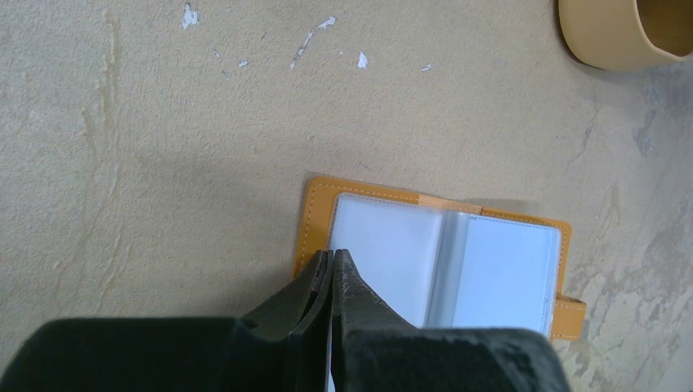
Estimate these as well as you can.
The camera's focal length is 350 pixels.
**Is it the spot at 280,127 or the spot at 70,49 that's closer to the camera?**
the spot at 70,49

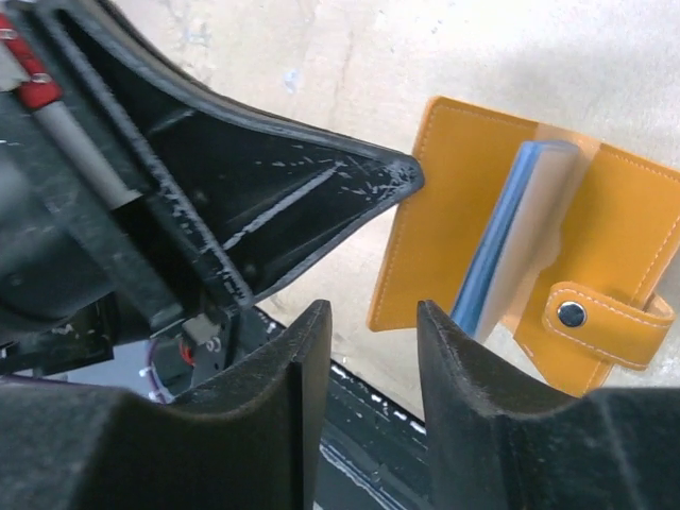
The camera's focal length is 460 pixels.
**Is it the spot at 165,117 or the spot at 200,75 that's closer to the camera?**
the spot at 165,117

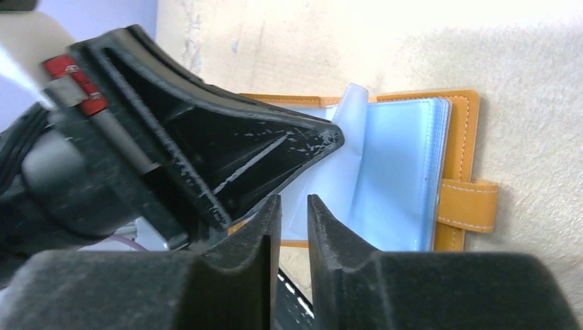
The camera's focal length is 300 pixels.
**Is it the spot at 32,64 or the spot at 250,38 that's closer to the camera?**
the spot at 32,64

